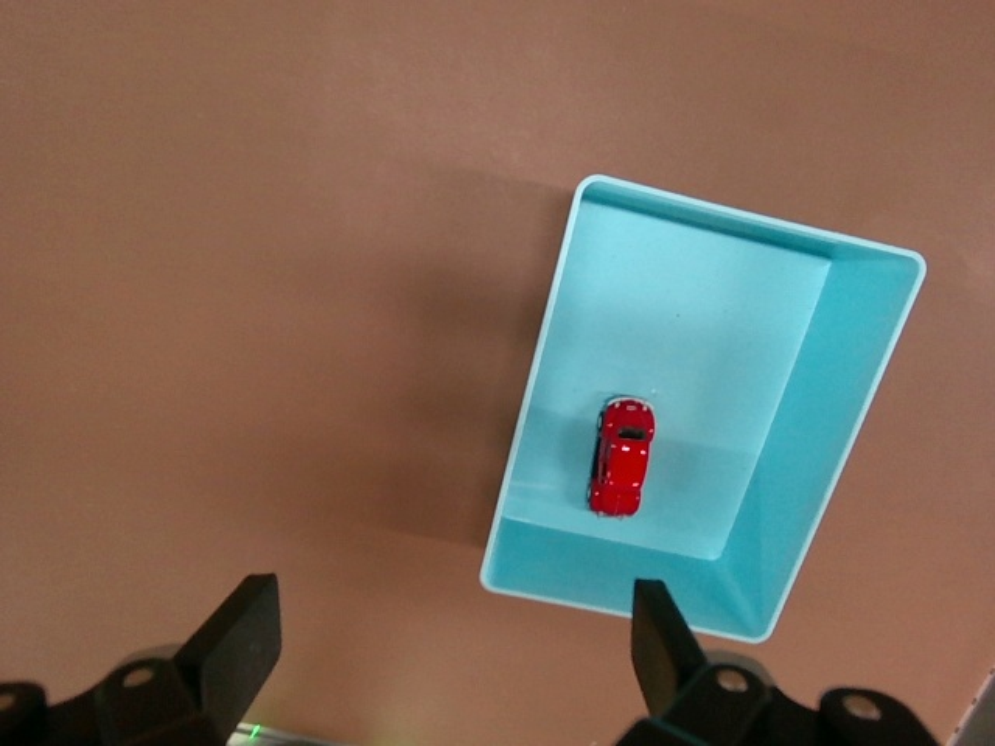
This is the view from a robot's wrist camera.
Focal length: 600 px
the car located at (627, 423) along-axis offset from the fingertips (millimeters) ... 342
the blue box located at (754, 325) along-axis offset from the fingertips (millimeters) ... 349
offset from gripper axis to the blue box located at (754, 325) (millimeters; use signs: + is right and up) ... +228, +62
the car located at (627, 423) left-right relation to gripper ... right
